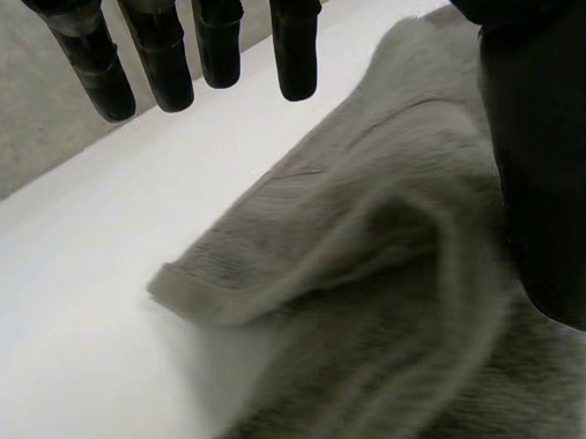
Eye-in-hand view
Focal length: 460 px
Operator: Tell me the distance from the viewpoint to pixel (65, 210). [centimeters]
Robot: 43.6
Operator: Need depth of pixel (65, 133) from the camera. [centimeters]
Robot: 61.0
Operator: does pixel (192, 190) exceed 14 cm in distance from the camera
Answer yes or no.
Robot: yes
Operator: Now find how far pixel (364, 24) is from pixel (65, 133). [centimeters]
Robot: 41.1
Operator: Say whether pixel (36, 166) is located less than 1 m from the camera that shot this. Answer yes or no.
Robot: yes
